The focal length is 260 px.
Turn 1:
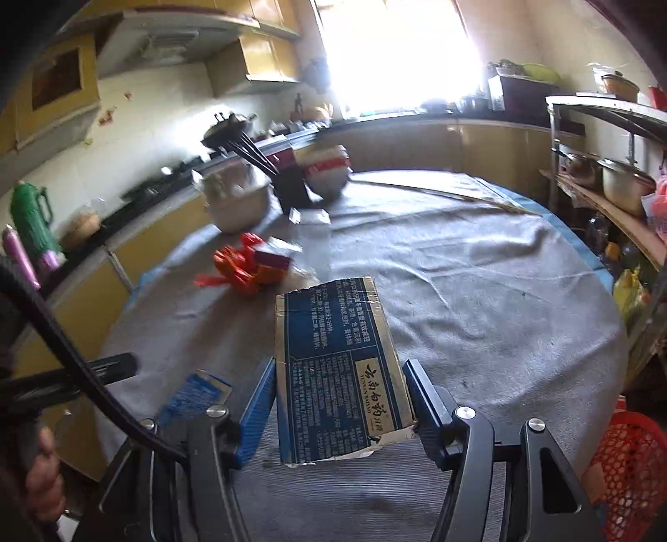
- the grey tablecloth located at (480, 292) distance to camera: 0.235 m.
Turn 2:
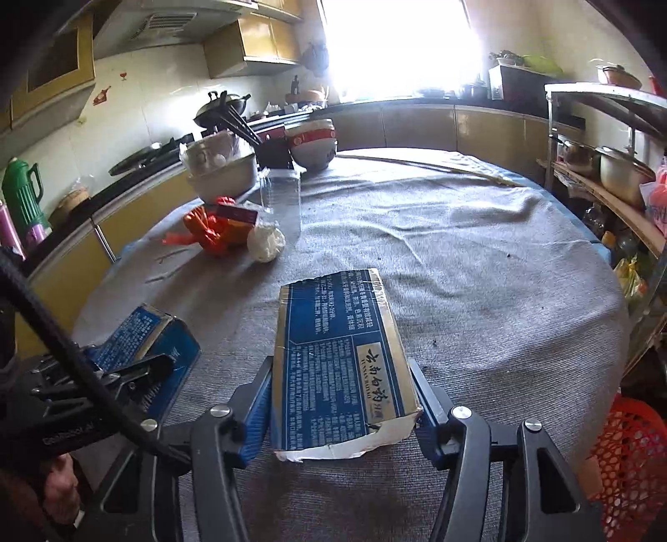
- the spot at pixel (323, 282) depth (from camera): 0.136 m.
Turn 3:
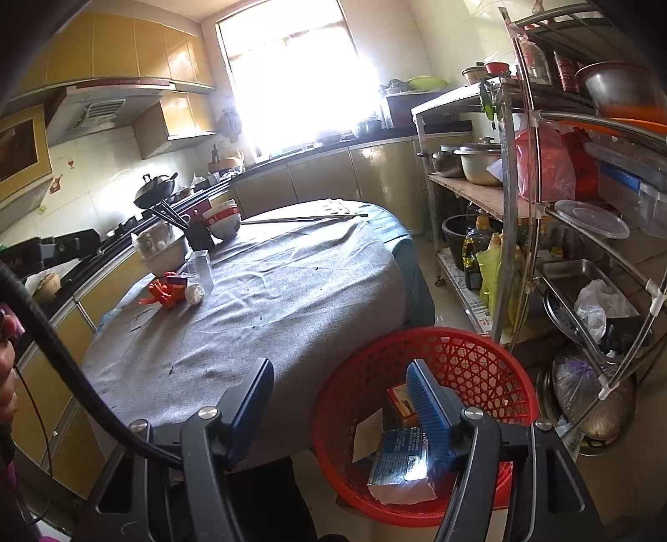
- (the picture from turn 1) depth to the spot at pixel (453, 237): 0.328 m.
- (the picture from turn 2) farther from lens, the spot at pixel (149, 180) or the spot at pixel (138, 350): The spot at pixel (149, 180).
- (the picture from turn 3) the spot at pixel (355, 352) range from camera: 0.301 m.
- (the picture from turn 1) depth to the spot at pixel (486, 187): 0.468 m.
